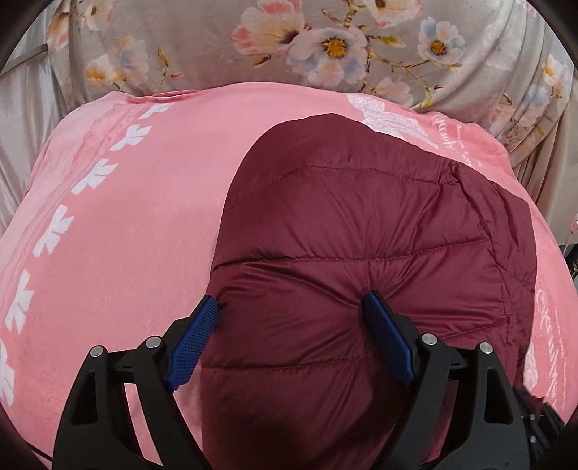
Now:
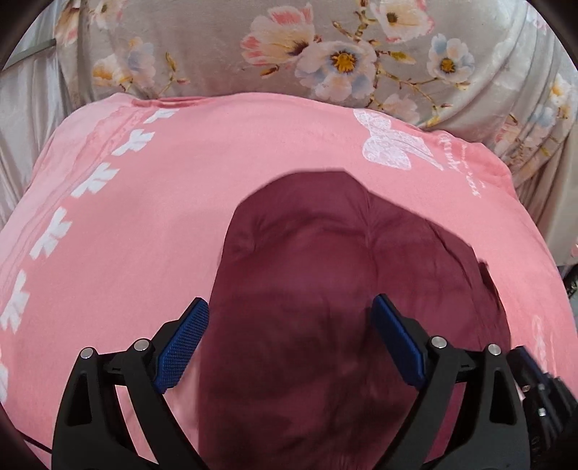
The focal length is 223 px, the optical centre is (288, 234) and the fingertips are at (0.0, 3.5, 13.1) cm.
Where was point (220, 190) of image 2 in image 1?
[217, 176]
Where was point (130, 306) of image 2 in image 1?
[132, 300]
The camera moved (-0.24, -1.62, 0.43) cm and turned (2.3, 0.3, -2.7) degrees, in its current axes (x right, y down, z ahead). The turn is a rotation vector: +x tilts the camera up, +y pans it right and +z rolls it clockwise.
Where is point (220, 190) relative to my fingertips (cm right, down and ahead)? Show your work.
In image 1: (217, 176)
Lens distortion: too large to triangulate
Estimated depth ~ 30.5 cm
Right of the camera ~ -9.9 cm
Down from the camera ~ -6.4 cm
Offset = (right, down, depth) - fingertips = (-9.9, -6.4, 30.5) - (0.0, 3.5, 13.1) = (-9.9, -9.9, 17.4) cm
Would closing now pinch that exact spot? no
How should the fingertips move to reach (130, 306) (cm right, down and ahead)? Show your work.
In image 1: (132, 300)
Lens distortion: too large to triangulate
Estimated depth ~ 17.2 cm
Right of the camera ~ -15.8 cm
Down from the camera ~ 7.1 cm
Offset = (right, down, depth) - fingertips = (-15.8, 7.1, 17.2) - (0.0, 3.5, 13.1) = (-15.8, 3.6, 4.1) cm
Would closing now pinch that exact spot? no
